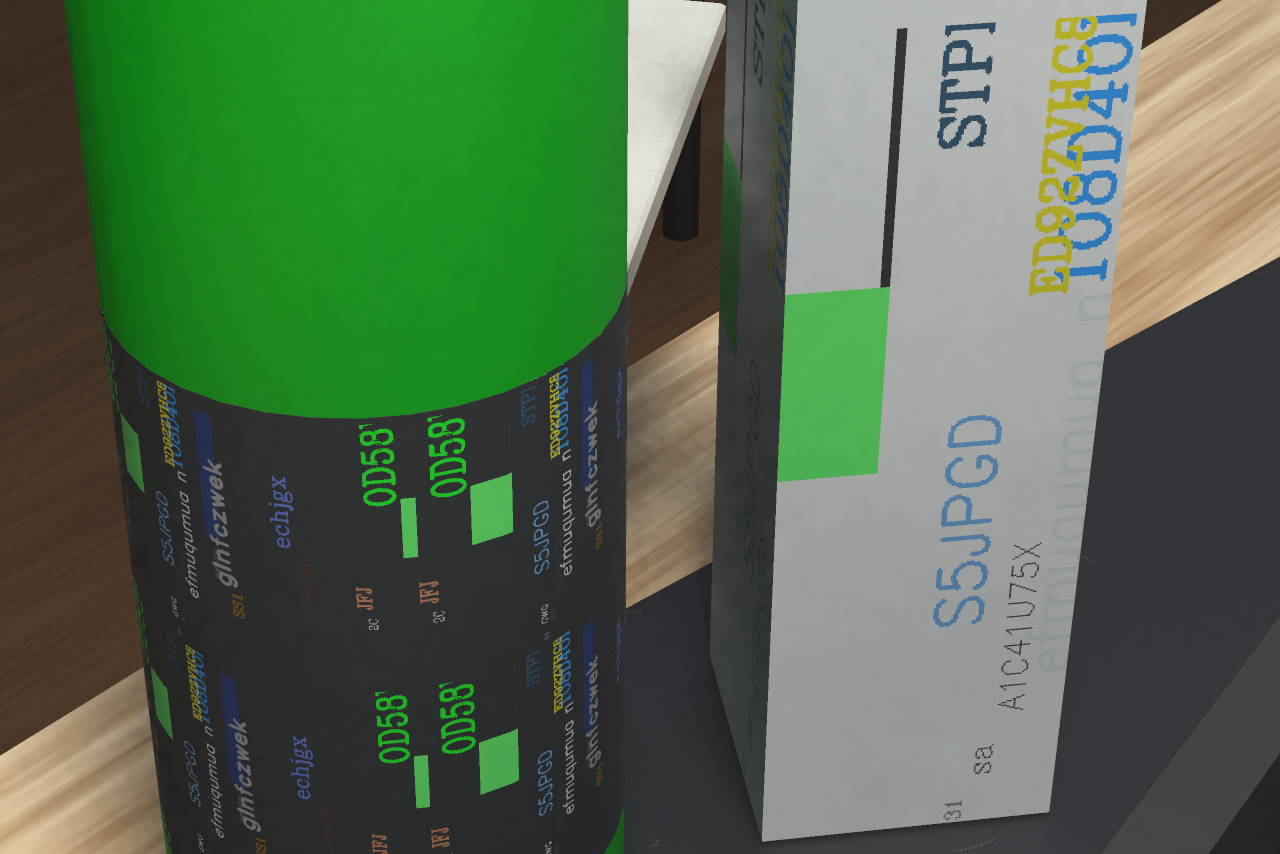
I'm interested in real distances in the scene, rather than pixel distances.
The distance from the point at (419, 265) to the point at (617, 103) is 1.7 inches.
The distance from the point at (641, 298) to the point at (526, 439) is 64.4 inches.
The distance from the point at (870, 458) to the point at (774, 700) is 2.3 inches.
